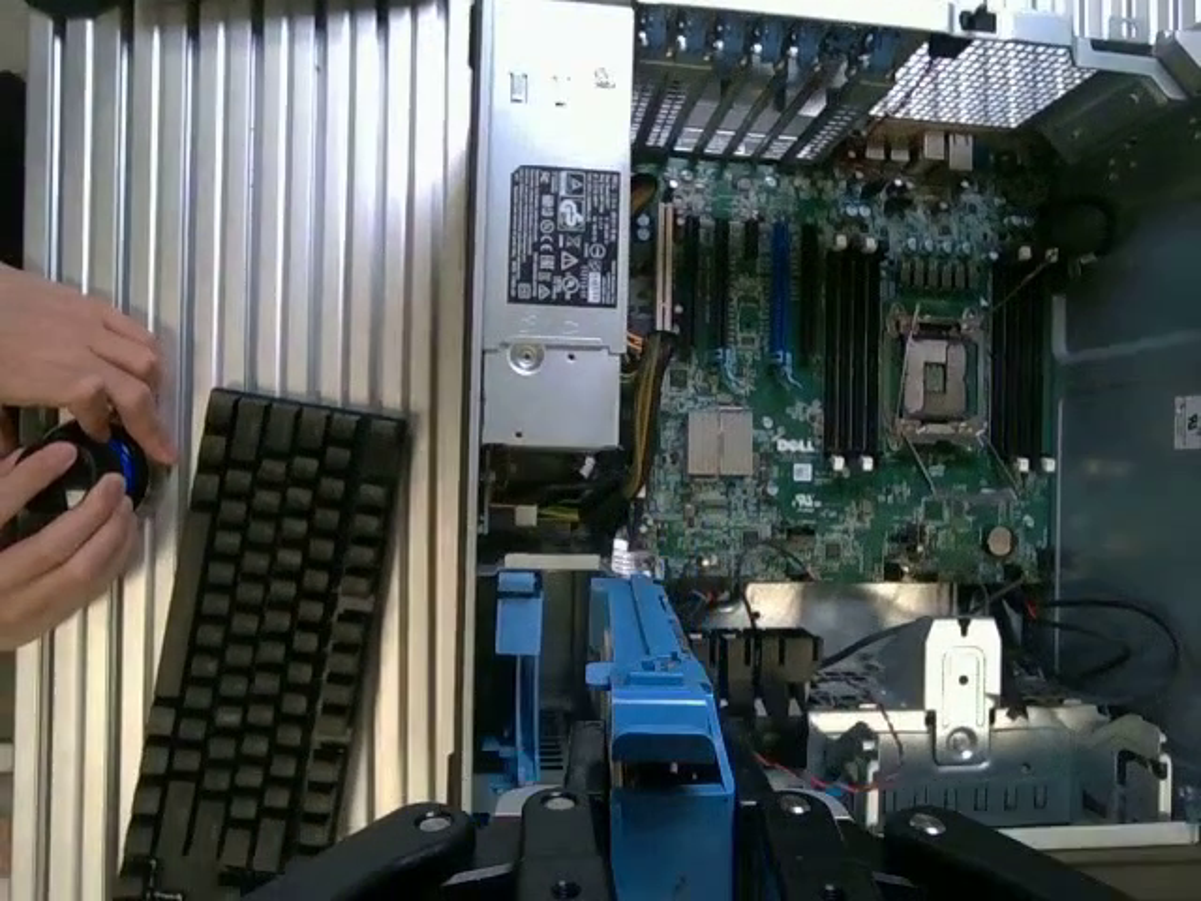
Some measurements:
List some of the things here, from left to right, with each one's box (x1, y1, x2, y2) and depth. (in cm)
- black keyboard: [113, 390, 405, 901]; 44.9 cm
- green motherboard: [631, 161, 1055, 582]; 50.7 cm

